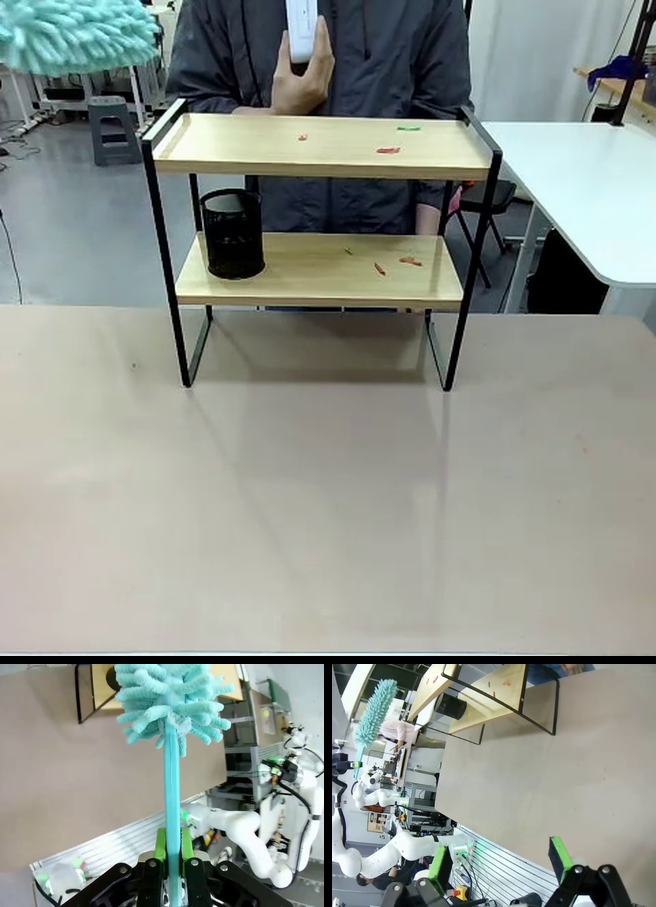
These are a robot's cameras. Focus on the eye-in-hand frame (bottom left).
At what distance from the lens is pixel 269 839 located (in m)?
2.096

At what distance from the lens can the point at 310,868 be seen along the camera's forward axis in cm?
247.8

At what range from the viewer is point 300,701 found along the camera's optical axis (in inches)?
86.43

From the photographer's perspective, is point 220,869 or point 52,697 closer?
point 220,869

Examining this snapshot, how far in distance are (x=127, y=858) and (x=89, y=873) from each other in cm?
20.5

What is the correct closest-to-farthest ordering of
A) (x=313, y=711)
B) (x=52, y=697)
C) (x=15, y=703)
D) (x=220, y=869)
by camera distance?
(x=220, y=869) < (x=15, y=703) < (x=52, y=697) < (x=313, y=711)

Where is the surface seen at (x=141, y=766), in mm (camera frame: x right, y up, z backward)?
(-81, 82, -687)

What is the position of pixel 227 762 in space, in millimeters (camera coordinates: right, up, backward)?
(928, 359, -2474)

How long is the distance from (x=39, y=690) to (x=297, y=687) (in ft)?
11.334

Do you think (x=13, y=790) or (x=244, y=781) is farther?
(x=244, y=781)

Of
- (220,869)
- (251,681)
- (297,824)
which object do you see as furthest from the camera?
(297,824)

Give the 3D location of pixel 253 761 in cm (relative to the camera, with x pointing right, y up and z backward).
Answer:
(94.2, 27.4, -173.4)

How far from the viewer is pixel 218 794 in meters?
2.213

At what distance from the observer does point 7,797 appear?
399 millimetres

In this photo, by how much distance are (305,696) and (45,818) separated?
3.557 metres

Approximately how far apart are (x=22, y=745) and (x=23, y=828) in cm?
24.9

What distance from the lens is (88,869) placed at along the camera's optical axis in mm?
712

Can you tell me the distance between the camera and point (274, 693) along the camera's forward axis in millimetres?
1378

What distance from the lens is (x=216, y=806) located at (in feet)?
8.051

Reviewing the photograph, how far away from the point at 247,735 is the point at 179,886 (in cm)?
341.2

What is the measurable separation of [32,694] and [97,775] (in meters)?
0.347

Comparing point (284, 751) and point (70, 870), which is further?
point (284, 751)

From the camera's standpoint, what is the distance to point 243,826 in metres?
0.790
